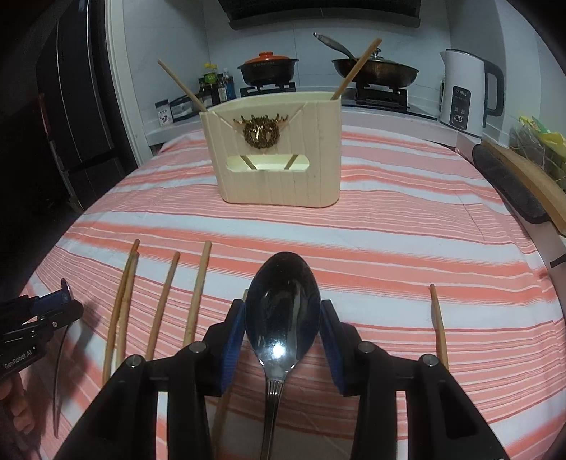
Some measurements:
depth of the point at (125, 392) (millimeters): 44
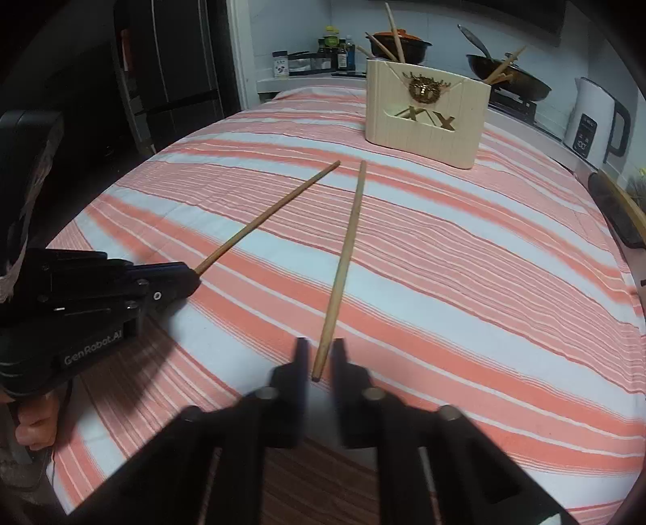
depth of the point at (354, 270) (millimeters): 161
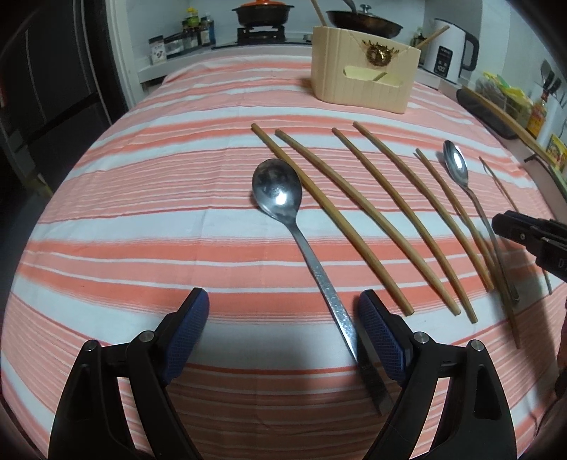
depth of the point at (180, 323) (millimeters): 80
